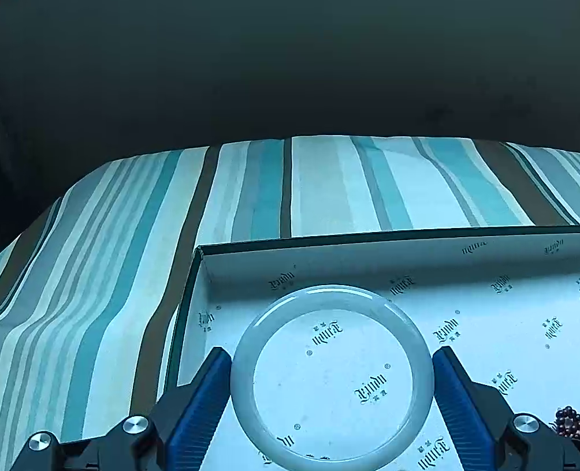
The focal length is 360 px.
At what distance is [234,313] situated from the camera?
0.705 feet

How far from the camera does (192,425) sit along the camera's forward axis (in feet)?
0.263

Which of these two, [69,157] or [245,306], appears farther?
[69,157]

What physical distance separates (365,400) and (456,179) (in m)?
0.233

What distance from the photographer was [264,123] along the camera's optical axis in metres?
0.615

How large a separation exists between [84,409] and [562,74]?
2.829ft

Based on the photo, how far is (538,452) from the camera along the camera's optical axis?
0.172 feet

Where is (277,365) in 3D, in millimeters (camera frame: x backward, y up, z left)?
(-187, -71, 8)

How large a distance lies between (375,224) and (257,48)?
41.1 centimetres

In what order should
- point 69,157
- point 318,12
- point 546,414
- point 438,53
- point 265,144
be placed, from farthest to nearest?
1. point 69,157
2. point 438,53
3. point 318,12
4. point 265,144
5. point 546,414

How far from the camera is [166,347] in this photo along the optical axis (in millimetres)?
204

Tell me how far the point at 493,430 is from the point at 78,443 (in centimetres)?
10.4

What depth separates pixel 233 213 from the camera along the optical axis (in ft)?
1.012

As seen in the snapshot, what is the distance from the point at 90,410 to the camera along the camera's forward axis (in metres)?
0.172

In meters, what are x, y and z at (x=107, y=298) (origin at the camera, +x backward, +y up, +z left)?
(-0.255, -0.047, 0.147)

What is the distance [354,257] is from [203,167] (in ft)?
0.756

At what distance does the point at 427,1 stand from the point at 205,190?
0.463 metres

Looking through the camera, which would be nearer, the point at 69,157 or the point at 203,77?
the point at 203,77

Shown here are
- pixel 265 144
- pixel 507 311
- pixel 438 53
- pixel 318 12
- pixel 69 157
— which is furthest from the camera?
pixel 69 157

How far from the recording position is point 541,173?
33.5 cm

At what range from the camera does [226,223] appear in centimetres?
30.0

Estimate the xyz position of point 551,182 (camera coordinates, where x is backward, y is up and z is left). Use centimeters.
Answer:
(-32.3, 6.9, -29.4)
